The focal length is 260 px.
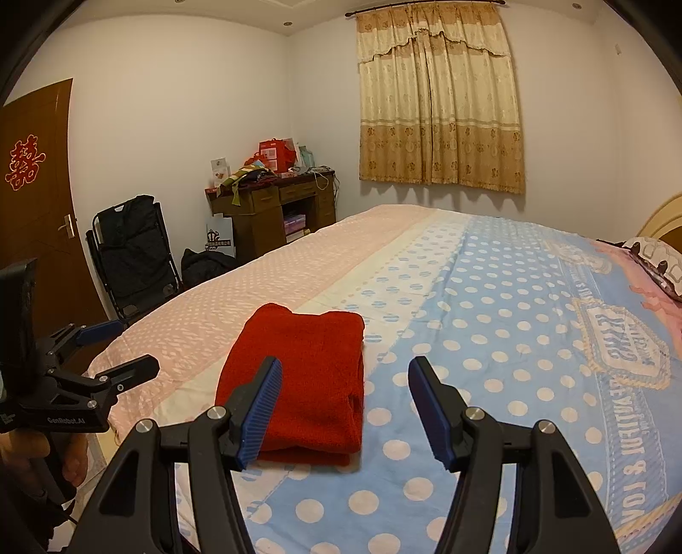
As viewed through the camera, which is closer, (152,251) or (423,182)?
(152,251)

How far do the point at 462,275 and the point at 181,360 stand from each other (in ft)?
2.101

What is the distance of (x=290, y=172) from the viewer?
2.053 m

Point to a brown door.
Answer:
[34, 192]

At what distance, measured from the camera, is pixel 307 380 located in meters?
0.270

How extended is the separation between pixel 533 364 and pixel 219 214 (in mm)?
2134

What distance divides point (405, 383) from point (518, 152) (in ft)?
6.881

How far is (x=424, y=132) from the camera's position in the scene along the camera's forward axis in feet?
5.902

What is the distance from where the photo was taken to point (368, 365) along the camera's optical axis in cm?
37.6

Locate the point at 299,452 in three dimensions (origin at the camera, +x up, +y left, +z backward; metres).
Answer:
(-0.176, 0.050, -0.251)

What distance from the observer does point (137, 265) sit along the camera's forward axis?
4.365 ft

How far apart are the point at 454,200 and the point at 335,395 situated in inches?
86.45

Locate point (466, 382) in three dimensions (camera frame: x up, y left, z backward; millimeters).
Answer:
(-122, -167, -318)

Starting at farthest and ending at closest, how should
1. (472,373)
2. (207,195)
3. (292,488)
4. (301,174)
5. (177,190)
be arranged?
(301,174) → (207,195) → (177,190) → (472,373) → (292,488)

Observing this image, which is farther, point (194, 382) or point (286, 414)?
point (194, 382)

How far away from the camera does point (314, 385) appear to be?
0.263 meters

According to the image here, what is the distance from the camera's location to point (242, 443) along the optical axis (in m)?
0.069

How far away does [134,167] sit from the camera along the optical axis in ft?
4.049
